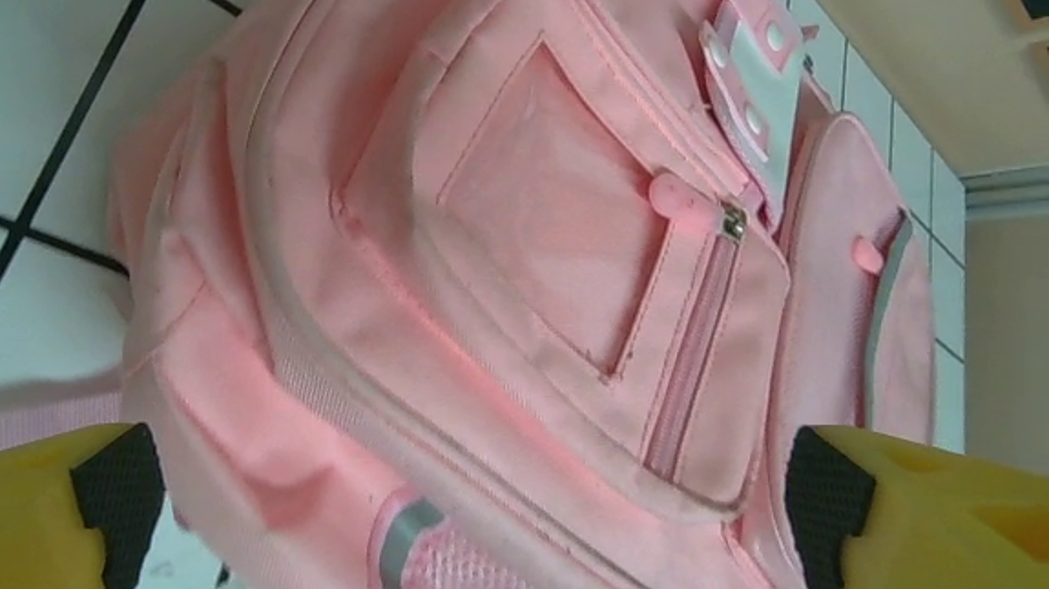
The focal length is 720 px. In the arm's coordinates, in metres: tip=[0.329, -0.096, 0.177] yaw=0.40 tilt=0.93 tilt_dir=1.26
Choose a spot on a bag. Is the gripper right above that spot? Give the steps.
Bag: pixel (508, 241)
Where the gripper would land: (201, 407)
Offset right in the picture ≈ 0.066 m
Offset up in the picture ≈ 0.040 m
Picture right, in the arm's axes = (cos(yaw), sin(yaw)) = (cos(0.40), sin(0.40)) = (0.921, 0.389)
Picture up, in the arm's axes = (-sin(yaw), cos(yaw)) = (-0.389, 0.921)
Move = offset right × picture right + offset up × picture up = 0.066 × (0.921, 0.389) + 0.040 × (-0.389, 0.921) = (0.045, 0.063) m
New position = tip + move = (0.329, -0.096) + (0.045, 0.063) = (0.374, -0.033) m
Distance to move = √(0.045² + 0.063²) = 0.077 m
Lined up (within 0.02 m)? 0.077 ≥ 0.02, so no
